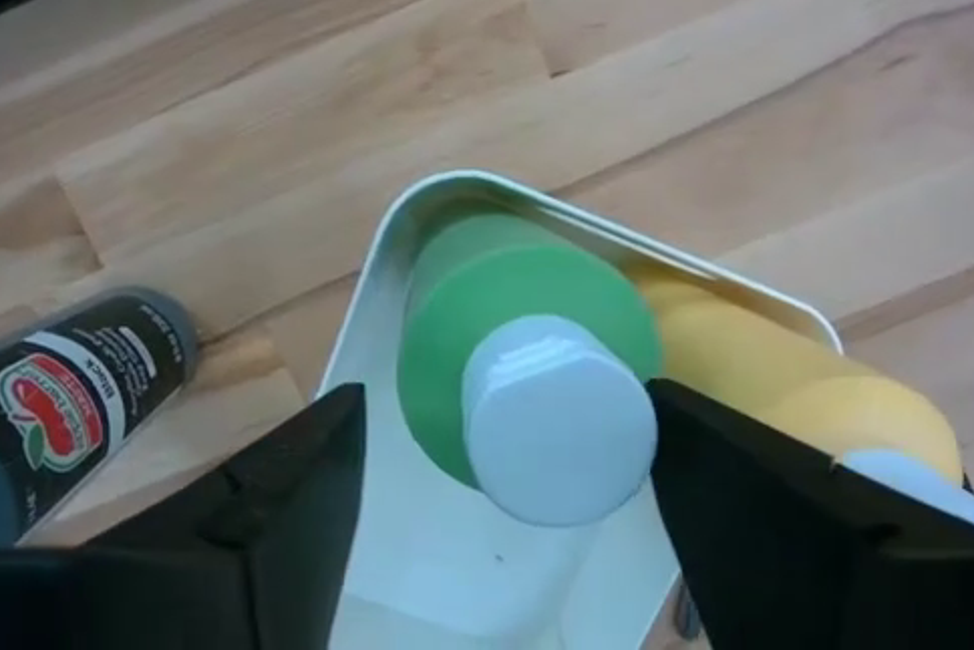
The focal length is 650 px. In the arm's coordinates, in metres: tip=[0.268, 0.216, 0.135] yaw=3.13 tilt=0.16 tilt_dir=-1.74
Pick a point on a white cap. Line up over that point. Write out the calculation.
White cap: at (524, 379)
Spot straight below the gripper: (506, 408)
Gap right in the picture ≈ 0.000 m
Gap up in the picture ≈ 0.011 m
Picture right, in the arm's axes = (cos(yaw), sin(yaw)) = (cos(3.13), sin(3.13)) = (-1.000, 0.012)
Picture up, in the arm's axes = (-sin(yaw), cos(yaw)) = (-0.012, -1.000)
Move = gap right × picture right + gap up × picture up = 0.000 × (-1.000, 0.012) + 0.011 × (-0.012, -1.000) = (0.000, -0.011) m
Target = tip + move = (0.268, 0.216) + (0.000, -0.011) = (0.268, 0.205) m
Length of the move = √(0.000² + (-0.011)²) = 0.011 m
Lined up already (within 0.02 m)? 0.011 < 0.02, so yes
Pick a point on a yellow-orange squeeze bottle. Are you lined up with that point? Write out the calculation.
Yellow-orange squeeze bottle: at (805, 399)
Spot straight below the gripper: (506, 408)
Gap right in the picture ≈ 0.058 m
Gap up in the picture ≈ -0.003 m
Picture right, in the arm's axes = (cos(yaw), sin(yaw)) = (cos(3.13), sin(3.13)) = (-1.000, 0.012)
Picture up, in the arm's axes = (-sin(yaw), cos(yaw)) = (-0.012, -1.000)
Move = gap right × picture right + gap up × picture up = 0.058 × (-1.000, 0.012) + (-0.003) × (-0.012, -1.000) = (-0.058, 0.004) m
Target = tip + move = (0.268, 0.216) + (-0.058, 0.004) = (0.210, 0.220) m
Length of the move = √((-0.058)² + 0.004²) = 0.058 m
Lined up (within 0.02 m)? 0.058 ≥ 0.02, so no
